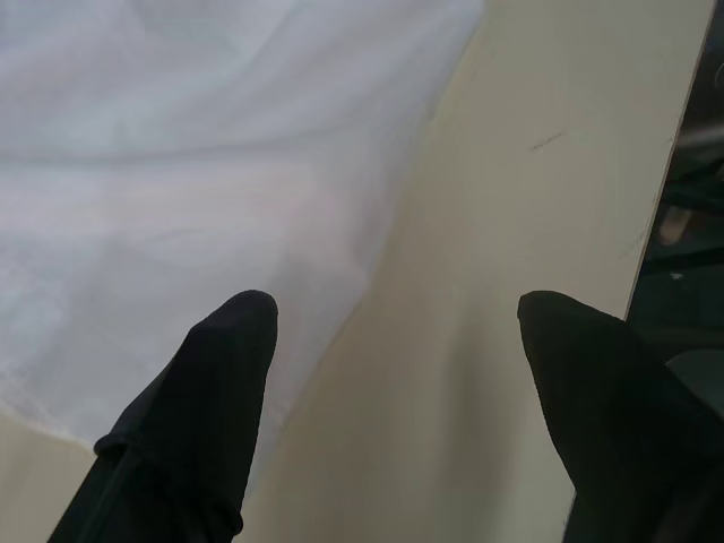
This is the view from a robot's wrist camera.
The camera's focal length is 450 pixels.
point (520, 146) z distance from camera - 0.153m
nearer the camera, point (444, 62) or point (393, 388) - point (393, 388)
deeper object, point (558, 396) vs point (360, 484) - point (360, 484)
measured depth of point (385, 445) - 0.123m
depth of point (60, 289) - 0.128m
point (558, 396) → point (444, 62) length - 0.120m
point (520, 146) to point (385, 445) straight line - 0.108m
